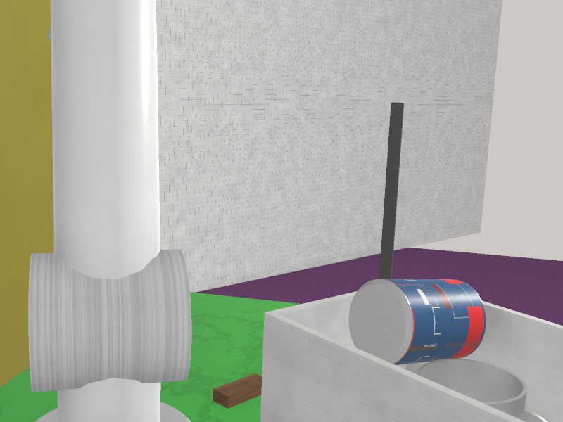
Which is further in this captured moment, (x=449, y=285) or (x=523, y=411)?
(x=449, y=285)

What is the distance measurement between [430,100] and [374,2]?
901mm

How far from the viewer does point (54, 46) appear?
21.98 inches

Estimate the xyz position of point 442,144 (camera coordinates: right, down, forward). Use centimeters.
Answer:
(117.6, -48.6, 533.7)

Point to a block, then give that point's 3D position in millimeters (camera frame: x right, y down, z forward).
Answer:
[238,391], at (-44, 182, 734)

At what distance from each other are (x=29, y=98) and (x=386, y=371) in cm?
60.2

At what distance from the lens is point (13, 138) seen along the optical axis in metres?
0.89

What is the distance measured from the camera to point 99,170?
1.779 ft

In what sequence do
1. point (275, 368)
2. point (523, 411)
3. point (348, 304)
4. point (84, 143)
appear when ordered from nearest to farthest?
1. point (84, 143)
2. point (523, 411)
3. point (275, 368)
4. point (348, 304)

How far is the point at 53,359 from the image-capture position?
523mm

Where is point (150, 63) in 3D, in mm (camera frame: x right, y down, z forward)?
(-102, -115, 571)

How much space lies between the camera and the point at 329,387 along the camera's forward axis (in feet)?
1.94

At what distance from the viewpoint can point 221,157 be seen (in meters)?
3.98

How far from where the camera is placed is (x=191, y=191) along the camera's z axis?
12.751ft

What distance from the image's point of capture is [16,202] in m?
0.90

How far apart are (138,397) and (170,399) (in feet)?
0.60

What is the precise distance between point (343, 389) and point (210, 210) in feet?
11.32

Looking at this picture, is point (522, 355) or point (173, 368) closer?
point (173, 368)
